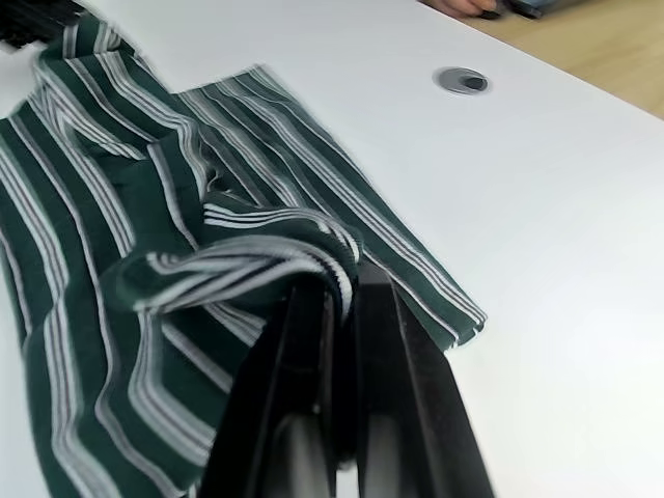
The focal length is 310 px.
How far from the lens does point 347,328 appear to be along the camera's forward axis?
7.0cm

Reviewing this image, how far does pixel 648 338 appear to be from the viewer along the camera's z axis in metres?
0.183

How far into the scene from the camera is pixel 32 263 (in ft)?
0.627

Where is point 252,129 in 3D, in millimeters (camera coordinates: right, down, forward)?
(-70, -114, 267)

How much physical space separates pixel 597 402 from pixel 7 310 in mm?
332

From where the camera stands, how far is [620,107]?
0.315 meters

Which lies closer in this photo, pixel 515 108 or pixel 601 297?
pixel 601 297

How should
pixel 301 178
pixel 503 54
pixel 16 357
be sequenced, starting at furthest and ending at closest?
1. pixel 503 54
2. pixel 301 178
3. pixel 16 357

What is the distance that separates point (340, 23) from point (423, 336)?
0.466m

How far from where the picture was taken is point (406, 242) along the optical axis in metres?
0.215

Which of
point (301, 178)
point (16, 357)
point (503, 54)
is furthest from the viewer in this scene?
point (503, 54)

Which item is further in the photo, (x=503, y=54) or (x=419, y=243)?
(x=503, y=54)

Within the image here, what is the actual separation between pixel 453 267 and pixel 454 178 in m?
0.086

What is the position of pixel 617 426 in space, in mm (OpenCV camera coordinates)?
(143, 83, 157)

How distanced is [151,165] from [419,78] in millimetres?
275

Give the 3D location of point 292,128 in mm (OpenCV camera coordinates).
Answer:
(-37, -117, 273)

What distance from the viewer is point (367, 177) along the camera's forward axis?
0.804 ft

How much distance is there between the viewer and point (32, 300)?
0.182 meters

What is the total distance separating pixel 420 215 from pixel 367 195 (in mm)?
41

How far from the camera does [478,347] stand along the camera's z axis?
0.178 meters

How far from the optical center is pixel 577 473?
146 mm

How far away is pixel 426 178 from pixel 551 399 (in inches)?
6.57

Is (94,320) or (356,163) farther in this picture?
(356,163)
